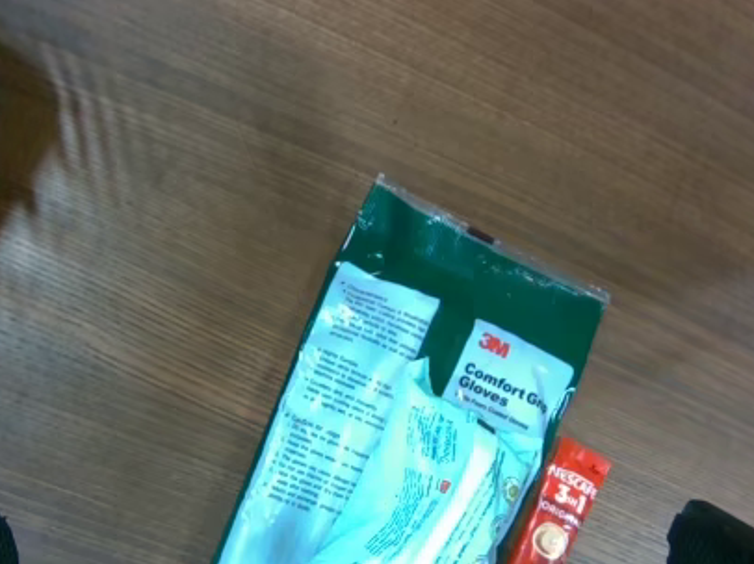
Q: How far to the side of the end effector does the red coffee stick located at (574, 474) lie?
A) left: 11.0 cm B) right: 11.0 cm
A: B
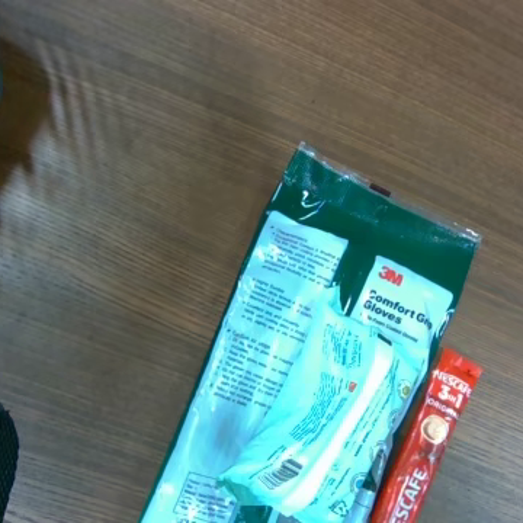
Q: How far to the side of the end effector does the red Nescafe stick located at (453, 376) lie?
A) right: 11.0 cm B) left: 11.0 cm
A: A
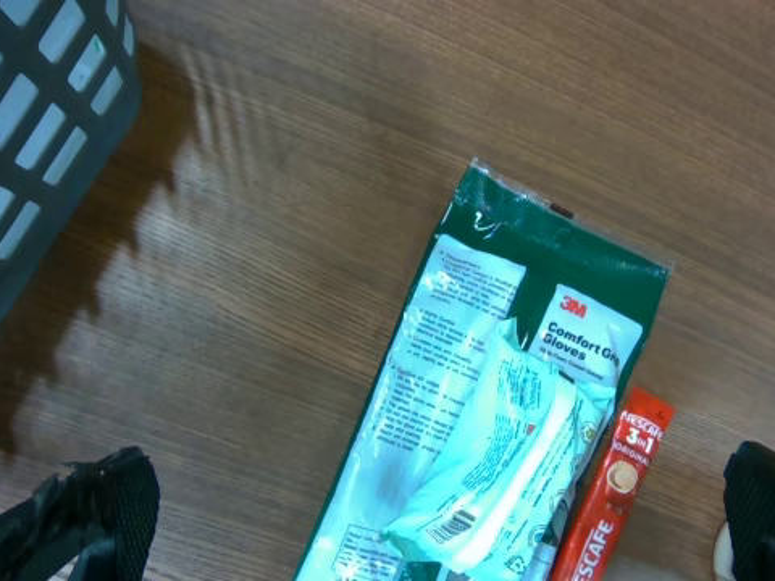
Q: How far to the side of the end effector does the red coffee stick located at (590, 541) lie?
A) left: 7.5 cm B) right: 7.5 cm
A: B
